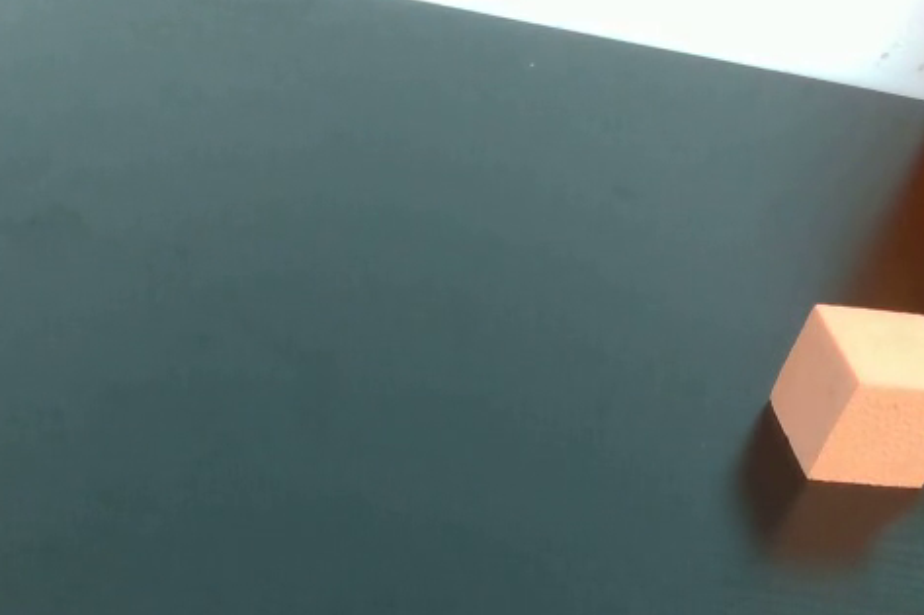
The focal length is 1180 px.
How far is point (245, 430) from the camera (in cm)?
31.6
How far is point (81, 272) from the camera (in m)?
0.360
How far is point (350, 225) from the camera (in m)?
0.406
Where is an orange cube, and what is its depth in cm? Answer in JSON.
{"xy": [872, 399], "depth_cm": 32.3}
